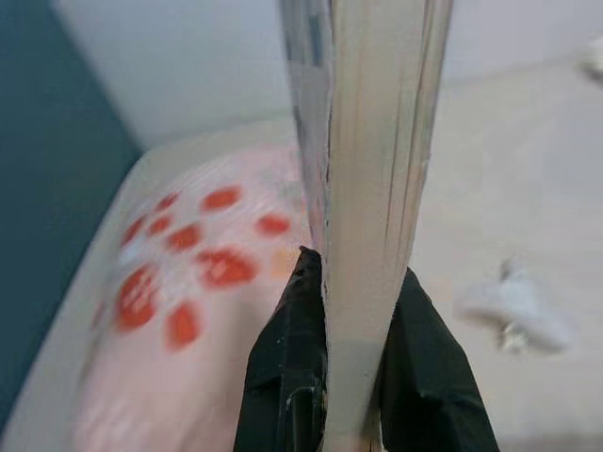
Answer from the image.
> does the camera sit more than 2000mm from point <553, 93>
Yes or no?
No
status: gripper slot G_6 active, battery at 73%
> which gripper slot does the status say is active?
the active gripper slot is G_6.
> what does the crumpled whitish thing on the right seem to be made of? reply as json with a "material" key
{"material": "thin plastic"}
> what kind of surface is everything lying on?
it's a plain, pale flat surface, with a light wall or panel behind it.
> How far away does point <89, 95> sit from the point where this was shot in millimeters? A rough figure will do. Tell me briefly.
Roughly 926mm.
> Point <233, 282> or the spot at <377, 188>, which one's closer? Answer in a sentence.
The spot at <377, 188> is nearer.
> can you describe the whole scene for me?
a tall, thin cream-coloured object is held upright between two black gripper fingers, close to the camera. behind it on a pale surface there's a pinkish bag-like item with red-orange spots on the left and a small crumpled whitish piece on the right. the background is blurry, with a dark teal area along the left edge.
